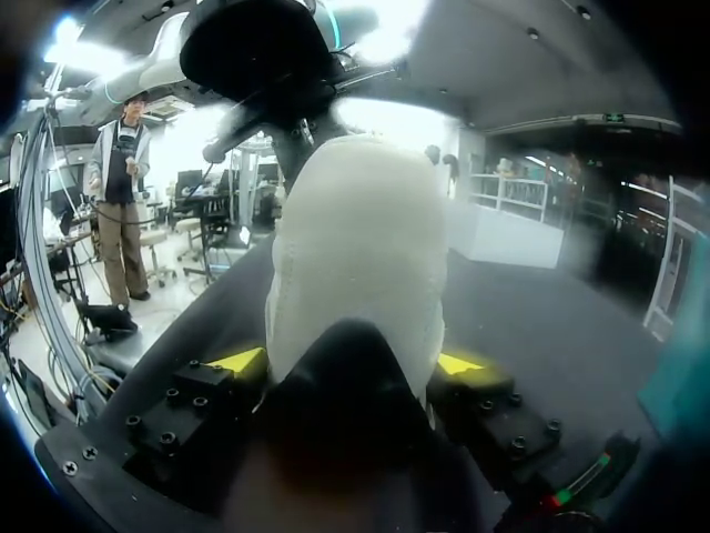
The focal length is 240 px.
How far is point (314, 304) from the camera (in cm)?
7.6
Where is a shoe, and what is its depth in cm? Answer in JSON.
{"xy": [356, 244], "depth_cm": 7.4}
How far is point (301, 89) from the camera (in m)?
0.10
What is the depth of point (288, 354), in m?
0.08
